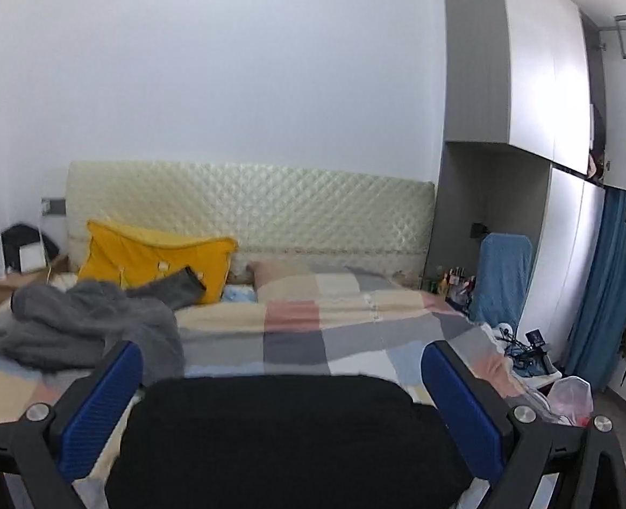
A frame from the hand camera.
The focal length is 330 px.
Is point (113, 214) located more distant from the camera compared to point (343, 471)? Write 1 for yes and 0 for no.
1
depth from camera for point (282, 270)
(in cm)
130.9
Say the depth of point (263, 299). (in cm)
118.2
